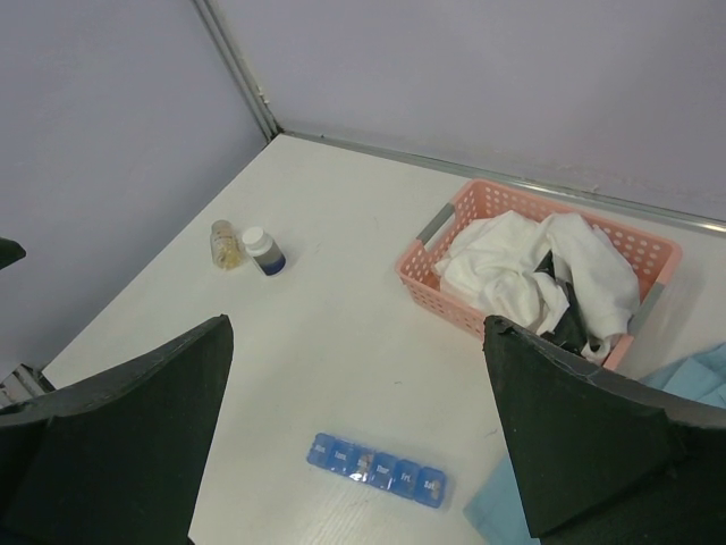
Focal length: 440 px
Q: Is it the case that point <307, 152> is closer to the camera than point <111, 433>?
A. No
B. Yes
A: A.
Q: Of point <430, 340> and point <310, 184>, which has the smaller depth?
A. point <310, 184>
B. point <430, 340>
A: B.
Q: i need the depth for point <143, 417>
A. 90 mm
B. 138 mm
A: A.
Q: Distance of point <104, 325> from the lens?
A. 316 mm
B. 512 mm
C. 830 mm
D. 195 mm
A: C.
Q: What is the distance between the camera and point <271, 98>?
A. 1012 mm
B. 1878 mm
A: A.
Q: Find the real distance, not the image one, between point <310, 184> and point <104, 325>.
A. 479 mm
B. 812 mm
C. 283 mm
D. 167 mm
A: A.
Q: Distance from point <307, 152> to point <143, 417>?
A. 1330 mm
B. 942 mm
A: B.
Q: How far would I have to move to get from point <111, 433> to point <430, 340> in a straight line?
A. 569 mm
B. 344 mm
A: A.
